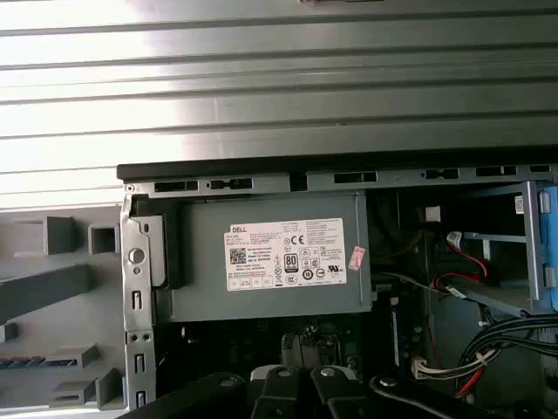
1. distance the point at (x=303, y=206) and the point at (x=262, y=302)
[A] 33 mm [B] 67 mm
[B]
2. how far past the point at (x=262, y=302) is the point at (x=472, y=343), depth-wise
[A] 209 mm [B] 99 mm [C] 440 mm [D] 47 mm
[B]
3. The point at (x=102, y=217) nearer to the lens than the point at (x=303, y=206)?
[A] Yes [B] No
[B]
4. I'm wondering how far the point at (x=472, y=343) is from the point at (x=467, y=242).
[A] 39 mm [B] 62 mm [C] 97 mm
[C]
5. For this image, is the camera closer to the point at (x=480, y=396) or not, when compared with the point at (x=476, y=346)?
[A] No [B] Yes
[A]
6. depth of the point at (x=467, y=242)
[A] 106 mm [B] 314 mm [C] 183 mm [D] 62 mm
[B]
